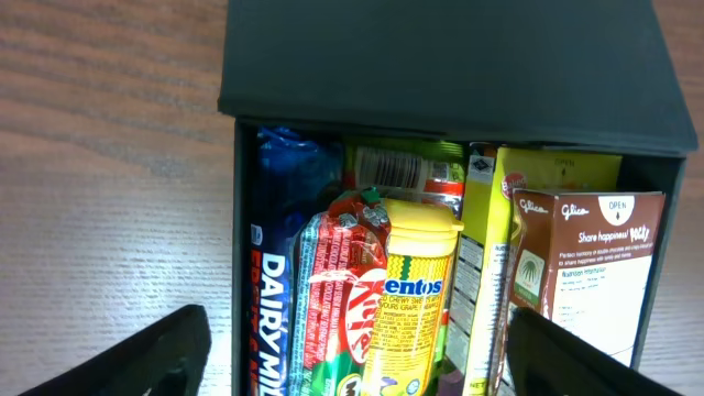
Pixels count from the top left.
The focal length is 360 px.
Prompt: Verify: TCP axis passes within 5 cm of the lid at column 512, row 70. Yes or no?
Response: no

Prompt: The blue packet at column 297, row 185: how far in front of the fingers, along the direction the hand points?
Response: 7 cm

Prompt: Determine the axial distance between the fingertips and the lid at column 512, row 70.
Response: 8 cm

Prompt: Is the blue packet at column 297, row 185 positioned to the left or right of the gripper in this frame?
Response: left

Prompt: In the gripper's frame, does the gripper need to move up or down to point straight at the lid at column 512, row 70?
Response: up

